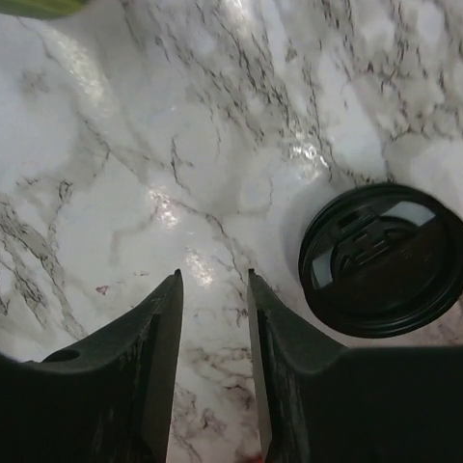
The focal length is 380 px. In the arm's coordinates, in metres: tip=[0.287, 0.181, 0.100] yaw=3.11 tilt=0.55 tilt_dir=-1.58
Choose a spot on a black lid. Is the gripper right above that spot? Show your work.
Black lid: pixel (387, 258)
Spot straight below the gripper: (222, 219)
Error right in the image ≈ 0.097 m
Error up in the image ≈ -0.019 m
Image right, in the arm's axes = (cos(yaw), sin(yaw)) = (cos(3.11), sin(3.11)) = (-1.000, 0.032)
Image up, in the arm's axes = (-sin(yaw), cos(yaw)) = (-0.032, -1.000)
Move = error right × image right + error up × image up = 0.097 × (-1.000, 0.032) + (-0.019) × (-0.032, -1.000) = (-0.096, 0.022) m
Target = tip + move = (0.287, 0.181) + (-0.096, 0.022) = (0.191, 0.203) m
Length of the move = √((-0.096)² + 0.022²) = 0.098 m
Lined up (within 0.02 m)? 0.098 ≥ 0.02, so no
